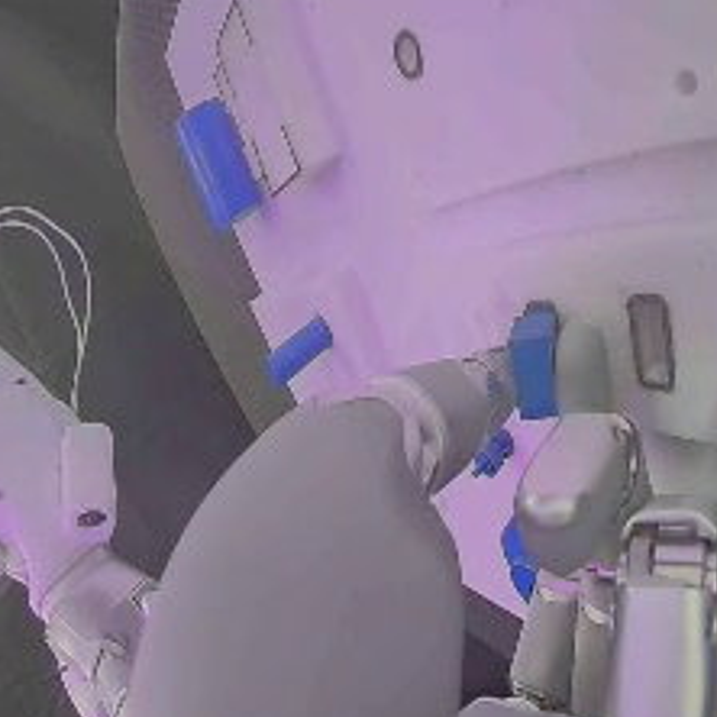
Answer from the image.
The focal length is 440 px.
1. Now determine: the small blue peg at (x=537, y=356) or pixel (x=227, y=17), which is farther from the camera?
pixel (x=227, y=17)
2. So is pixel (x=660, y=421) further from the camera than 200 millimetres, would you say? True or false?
False.
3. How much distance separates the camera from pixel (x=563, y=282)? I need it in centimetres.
11.1
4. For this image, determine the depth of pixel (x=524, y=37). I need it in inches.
3.6
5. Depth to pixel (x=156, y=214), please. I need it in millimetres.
552
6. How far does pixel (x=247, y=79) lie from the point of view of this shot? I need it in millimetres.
185
